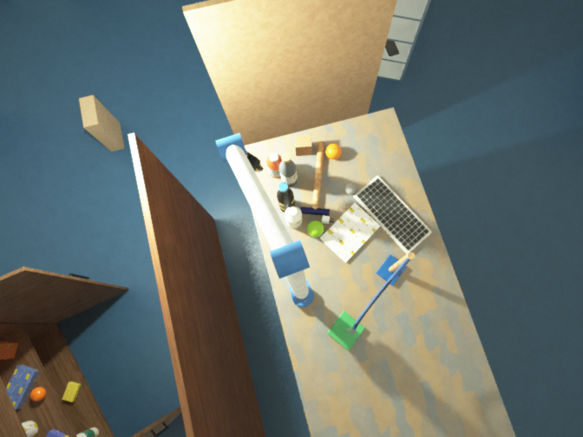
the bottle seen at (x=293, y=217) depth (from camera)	1.5 m
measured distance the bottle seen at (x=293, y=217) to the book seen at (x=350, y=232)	0.2 m
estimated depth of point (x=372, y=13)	1.4 m
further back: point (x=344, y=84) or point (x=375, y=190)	point (x=344, y=84)
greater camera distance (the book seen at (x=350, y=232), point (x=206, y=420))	the book seen at (x=350, y=232)
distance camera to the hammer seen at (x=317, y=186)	1.6 m
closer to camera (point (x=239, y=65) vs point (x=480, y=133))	point (x=239, y=65)
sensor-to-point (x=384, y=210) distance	1.6 m
